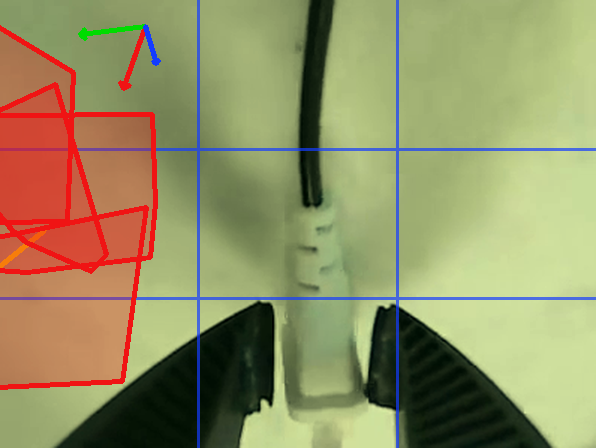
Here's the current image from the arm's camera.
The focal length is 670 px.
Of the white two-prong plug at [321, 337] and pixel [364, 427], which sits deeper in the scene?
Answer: Pixel [364, 427].
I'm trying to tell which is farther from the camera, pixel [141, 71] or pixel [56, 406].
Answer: Pixel [56, 406].
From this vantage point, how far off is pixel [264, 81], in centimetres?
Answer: 10.1 centimeters.
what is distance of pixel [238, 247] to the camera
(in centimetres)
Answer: 12.3 centimeters.
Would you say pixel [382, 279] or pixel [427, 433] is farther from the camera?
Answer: Pixel [382, 279].
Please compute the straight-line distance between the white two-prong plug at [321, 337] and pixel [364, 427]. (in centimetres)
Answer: 4.3 centimeters.
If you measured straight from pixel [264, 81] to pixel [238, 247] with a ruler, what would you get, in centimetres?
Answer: 3.4 centimeters.
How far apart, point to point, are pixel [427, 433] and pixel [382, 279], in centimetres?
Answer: 3.5 centimeters.
